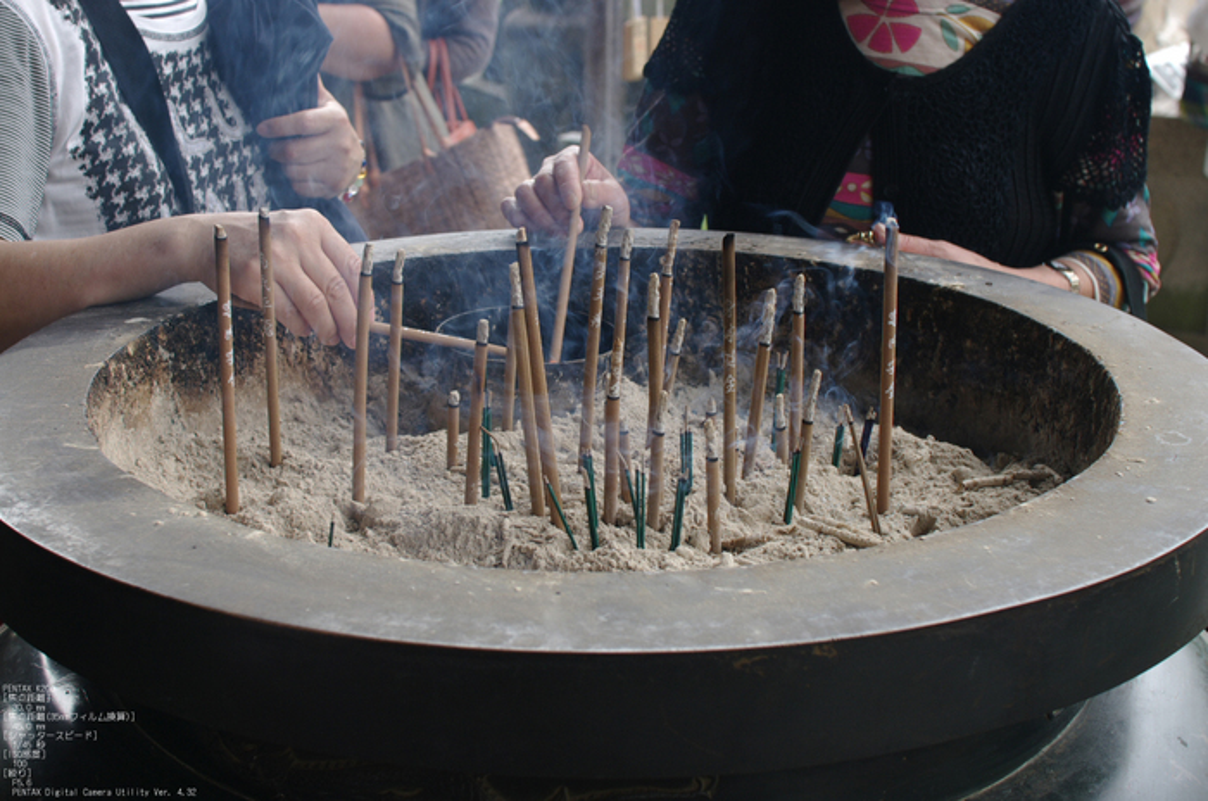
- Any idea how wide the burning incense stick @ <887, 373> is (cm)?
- Maybe 1.1 cm.
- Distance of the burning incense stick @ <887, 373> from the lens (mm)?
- Maybe 958 mm.
